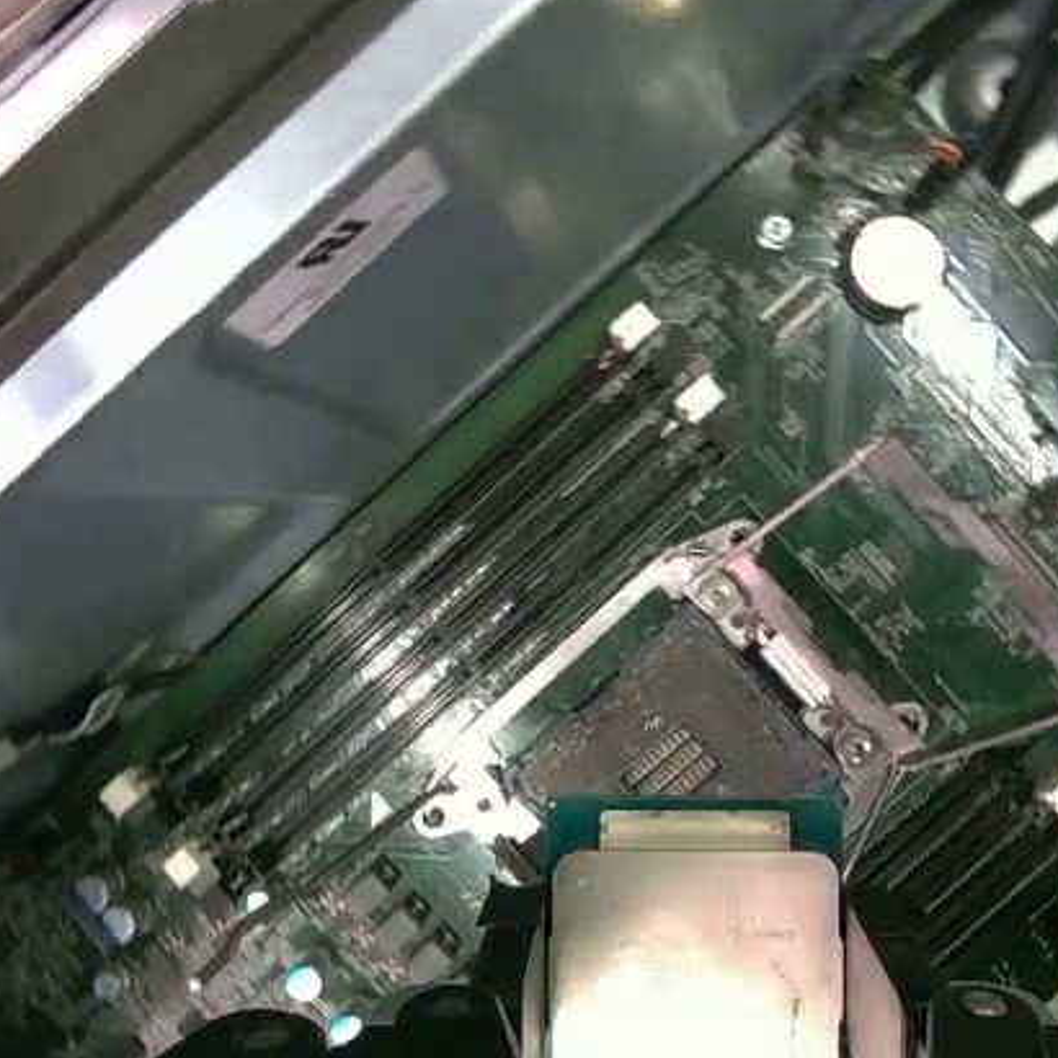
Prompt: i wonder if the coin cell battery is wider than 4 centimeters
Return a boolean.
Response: False

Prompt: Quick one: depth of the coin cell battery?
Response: 22.6 centimeters.

